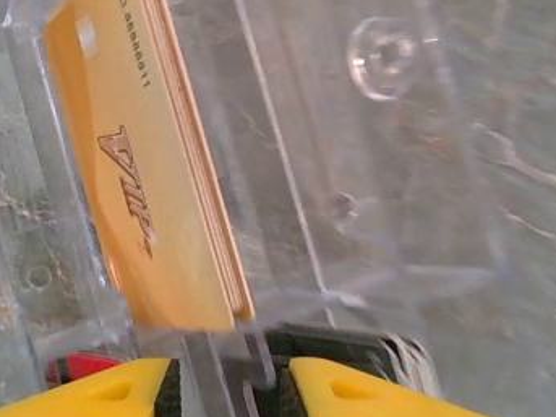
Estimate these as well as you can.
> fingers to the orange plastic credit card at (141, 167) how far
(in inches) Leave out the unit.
3
